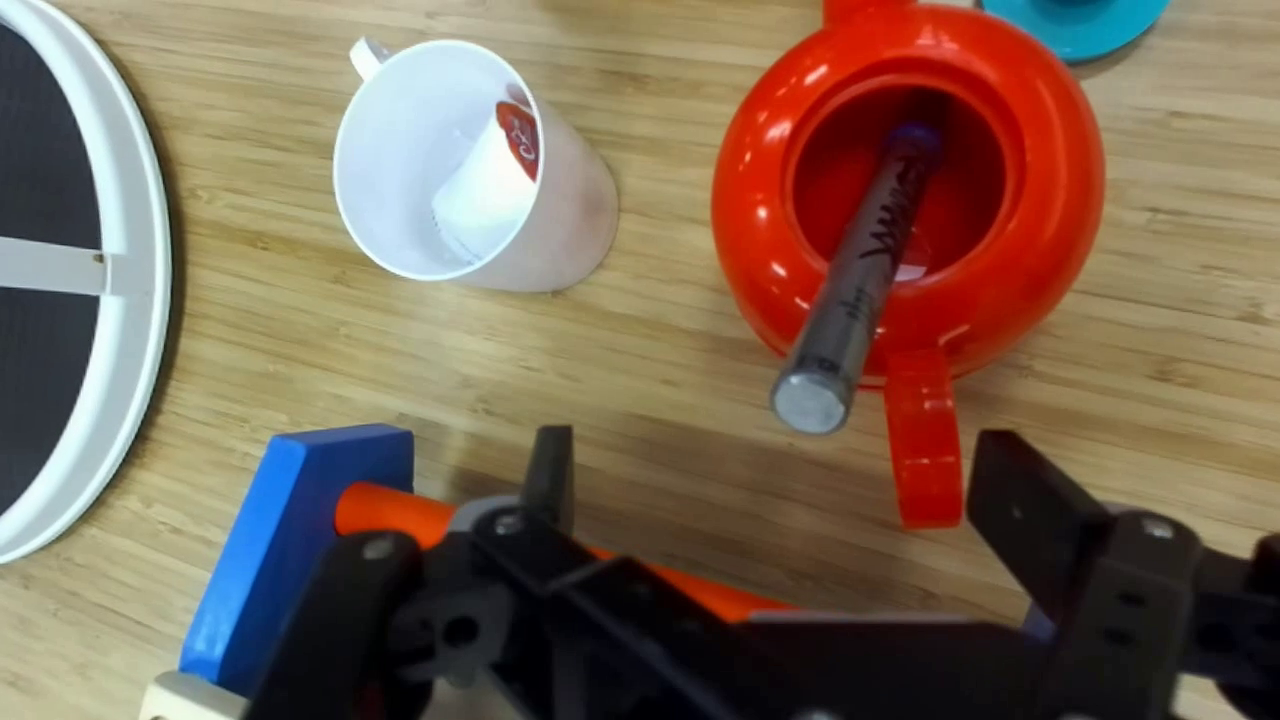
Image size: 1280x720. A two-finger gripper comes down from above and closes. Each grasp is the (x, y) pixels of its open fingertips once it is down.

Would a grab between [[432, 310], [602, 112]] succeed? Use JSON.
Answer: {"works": true}

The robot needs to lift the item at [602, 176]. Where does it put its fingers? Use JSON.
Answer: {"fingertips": [[460, 308], [559, 76]]}

